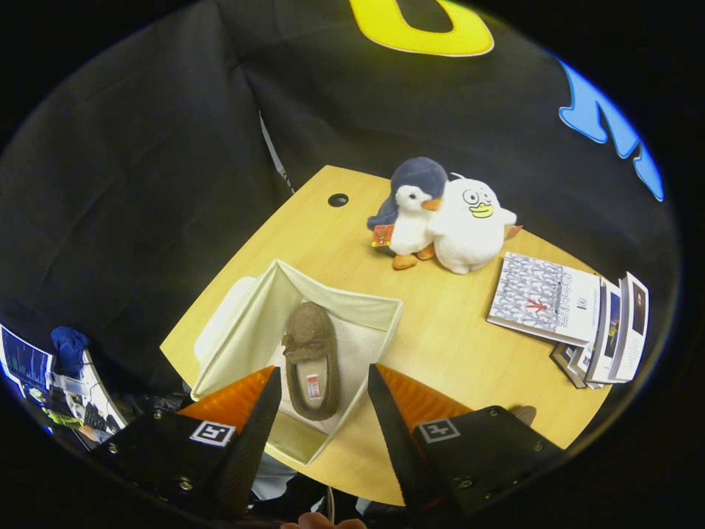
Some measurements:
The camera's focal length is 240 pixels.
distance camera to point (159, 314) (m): 0.77
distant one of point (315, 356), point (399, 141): point (399, 141)
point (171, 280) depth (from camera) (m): 0.78
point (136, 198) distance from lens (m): 0.52
